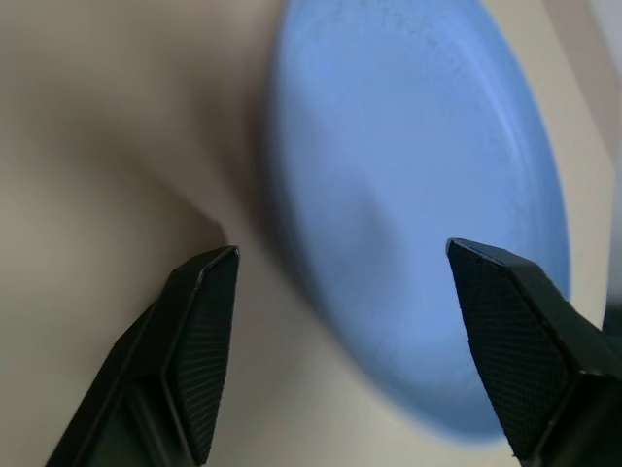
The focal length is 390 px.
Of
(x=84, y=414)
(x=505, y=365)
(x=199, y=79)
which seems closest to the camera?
(x=84, y=414)

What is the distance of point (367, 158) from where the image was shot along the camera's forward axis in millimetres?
142

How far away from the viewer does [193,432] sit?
6.6cm

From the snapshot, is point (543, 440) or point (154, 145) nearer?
point (543, 440)

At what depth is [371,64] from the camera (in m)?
0.154

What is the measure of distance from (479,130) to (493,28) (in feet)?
0.186

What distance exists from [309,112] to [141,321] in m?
0.086

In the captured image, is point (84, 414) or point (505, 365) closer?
point (84, 414)

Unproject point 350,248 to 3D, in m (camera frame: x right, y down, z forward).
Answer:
(0.014, 0.005, 0.126)

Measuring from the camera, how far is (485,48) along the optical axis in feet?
0.674

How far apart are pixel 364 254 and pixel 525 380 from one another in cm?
6.7

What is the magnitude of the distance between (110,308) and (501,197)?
200mm

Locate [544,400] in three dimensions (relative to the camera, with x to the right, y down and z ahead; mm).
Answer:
(40, 28, 64)

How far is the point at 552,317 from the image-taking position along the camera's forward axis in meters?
0.064

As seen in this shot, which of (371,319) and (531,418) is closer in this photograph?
(531,418)

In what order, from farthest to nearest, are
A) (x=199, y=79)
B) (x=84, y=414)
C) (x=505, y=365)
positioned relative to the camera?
(x=199, y=79) → (x=505, y=365) → (x=84, y=414)

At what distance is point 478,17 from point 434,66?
0.150 feet

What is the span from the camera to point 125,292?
0.285 ft

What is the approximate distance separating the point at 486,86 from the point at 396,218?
4.69 inches

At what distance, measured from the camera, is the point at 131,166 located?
0.297ft

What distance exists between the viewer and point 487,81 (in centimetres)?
21.0

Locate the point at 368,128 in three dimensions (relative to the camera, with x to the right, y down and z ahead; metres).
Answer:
(0.024, -0.040, 0.146)

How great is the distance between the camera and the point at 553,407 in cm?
6.2
